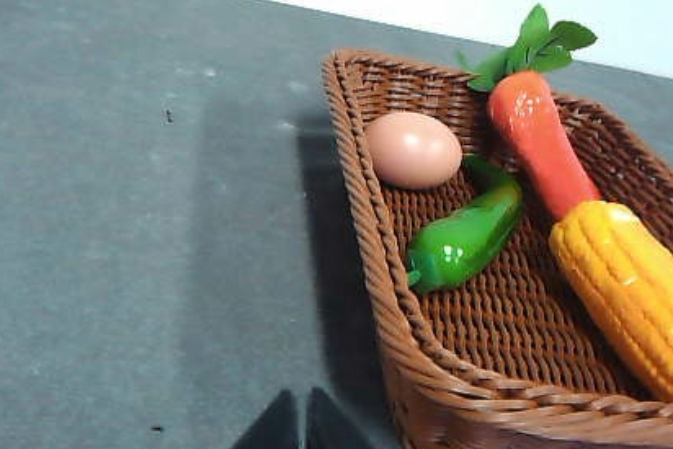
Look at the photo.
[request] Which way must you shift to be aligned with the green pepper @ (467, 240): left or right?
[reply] Right.
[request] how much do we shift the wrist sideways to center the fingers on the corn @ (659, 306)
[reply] Right by 14.9 cm.
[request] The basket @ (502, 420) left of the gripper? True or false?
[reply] False.
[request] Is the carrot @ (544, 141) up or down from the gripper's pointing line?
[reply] Down.
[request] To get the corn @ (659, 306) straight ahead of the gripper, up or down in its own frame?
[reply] Down.
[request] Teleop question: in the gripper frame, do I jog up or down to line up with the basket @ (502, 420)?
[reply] Down.
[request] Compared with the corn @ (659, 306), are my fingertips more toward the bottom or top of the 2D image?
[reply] Bottom.
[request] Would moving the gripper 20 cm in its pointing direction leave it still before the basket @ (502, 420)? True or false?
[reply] False.
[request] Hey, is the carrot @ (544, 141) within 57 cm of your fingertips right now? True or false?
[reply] True.
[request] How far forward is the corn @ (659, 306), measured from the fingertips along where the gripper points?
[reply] 17.9 cm.
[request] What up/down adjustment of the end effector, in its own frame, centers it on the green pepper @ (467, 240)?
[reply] Down by 5.3 cm.
